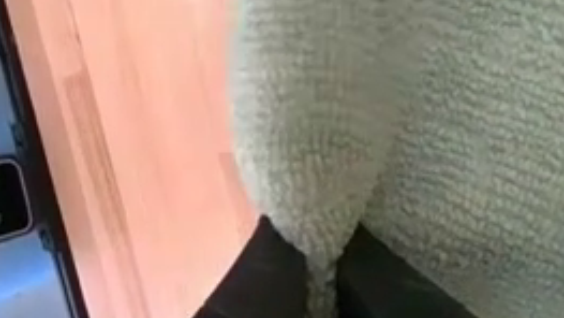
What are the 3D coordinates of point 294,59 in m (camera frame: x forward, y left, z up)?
(0.099, -0.002, 0.014)

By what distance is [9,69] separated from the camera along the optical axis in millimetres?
386

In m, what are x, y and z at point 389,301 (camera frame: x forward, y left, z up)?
(0.079, -0.012, -0.016)

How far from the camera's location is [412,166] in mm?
108

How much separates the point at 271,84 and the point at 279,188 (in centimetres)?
1.4

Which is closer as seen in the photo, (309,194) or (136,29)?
(309,194)

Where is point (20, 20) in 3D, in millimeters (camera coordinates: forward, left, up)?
(358, 137, 72)

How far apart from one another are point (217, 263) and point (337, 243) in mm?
165

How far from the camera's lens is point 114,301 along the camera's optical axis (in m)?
0.35

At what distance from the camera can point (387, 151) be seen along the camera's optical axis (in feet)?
0.35

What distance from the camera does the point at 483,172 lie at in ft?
0.35

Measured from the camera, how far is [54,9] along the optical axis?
316 mm

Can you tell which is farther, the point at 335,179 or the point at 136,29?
the point at 136,29

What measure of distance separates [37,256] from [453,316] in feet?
1.25

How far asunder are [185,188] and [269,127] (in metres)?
0.17

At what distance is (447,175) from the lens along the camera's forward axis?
108mm

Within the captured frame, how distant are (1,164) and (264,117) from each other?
32.0 cm

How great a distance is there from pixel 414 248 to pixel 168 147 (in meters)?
0.17

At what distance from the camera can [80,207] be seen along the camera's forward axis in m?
0.36

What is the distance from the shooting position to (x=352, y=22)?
3.96 inches
